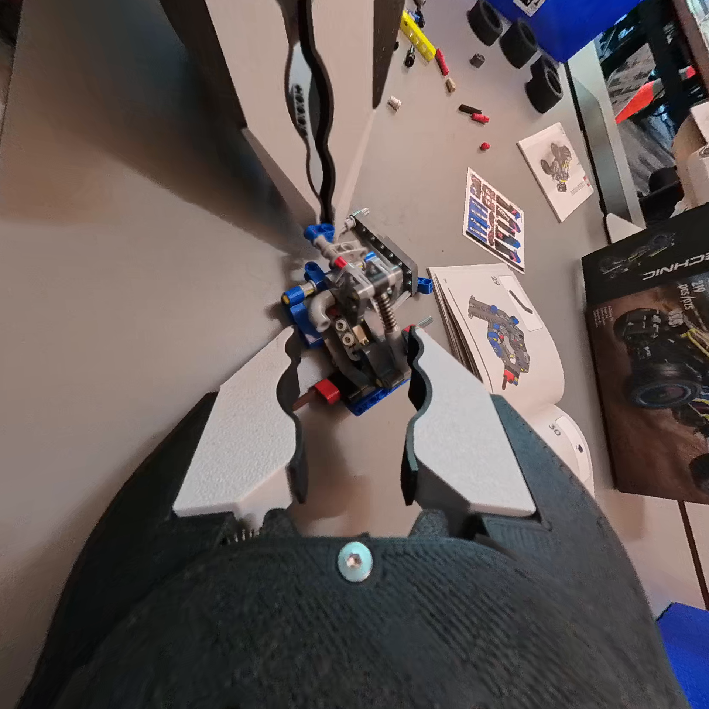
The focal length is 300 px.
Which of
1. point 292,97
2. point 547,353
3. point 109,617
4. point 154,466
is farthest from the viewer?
point 547,353

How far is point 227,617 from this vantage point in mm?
43

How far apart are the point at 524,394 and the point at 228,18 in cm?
25.8

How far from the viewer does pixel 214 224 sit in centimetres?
15.2

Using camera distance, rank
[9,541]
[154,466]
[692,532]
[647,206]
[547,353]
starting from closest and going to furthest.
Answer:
1. [154,466]
2. [9,541]
3. [547,353]
4. [692,532]
5. [647,206]

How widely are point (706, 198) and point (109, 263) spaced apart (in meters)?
0.52

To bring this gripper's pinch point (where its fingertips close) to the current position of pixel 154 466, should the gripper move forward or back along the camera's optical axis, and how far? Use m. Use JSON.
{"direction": "back", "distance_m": 0.084}

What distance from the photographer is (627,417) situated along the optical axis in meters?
0.29

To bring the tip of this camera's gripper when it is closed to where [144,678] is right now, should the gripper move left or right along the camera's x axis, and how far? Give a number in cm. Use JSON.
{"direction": "left", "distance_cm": 2.7}

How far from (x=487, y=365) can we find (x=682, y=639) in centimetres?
29.3

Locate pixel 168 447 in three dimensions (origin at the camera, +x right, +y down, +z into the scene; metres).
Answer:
(-0.046, 0.023, 0.073)

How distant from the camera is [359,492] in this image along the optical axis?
161 millimetres

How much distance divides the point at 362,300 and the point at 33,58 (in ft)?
0.58

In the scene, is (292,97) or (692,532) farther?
(692,532)

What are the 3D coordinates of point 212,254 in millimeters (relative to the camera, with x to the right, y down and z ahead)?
(-71, -50, 148)

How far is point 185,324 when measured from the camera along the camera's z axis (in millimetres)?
136

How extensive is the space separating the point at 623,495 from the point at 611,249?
0.26 m

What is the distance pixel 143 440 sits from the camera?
12.0 cm

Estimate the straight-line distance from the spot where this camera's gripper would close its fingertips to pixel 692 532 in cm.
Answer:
51.3

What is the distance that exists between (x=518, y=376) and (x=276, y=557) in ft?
0.73

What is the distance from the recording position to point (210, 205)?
6.02 inches

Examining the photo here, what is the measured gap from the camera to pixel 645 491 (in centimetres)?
26.9

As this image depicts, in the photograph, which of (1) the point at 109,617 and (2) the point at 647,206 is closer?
(1) the point at 109,617

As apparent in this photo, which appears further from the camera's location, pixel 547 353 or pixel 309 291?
pixel 547 353

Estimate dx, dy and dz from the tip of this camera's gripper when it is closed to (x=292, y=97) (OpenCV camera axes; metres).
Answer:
(-0.039, -0.148, 0.036)

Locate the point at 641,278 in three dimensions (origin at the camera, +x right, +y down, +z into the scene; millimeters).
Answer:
(285, -75, 295)

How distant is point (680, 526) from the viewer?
34.5 cm
